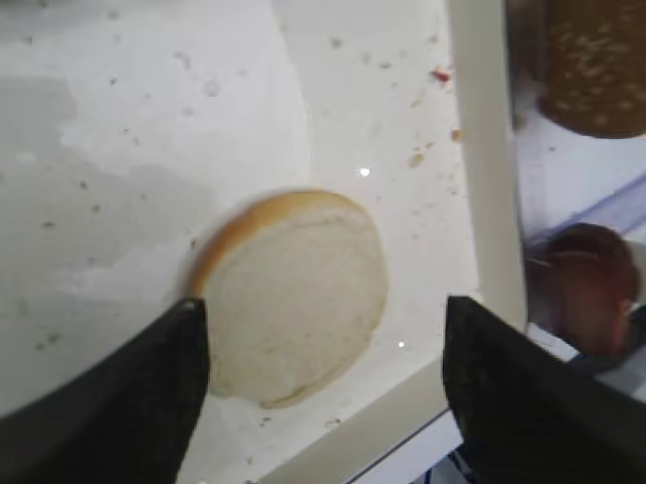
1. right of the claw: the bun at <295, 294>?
no
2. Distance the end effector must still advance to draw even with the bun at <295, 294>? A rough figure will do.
About 9 cm.
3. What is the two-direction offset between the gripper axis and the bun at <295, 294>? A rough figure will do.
1 cm left, then 4 cm down.
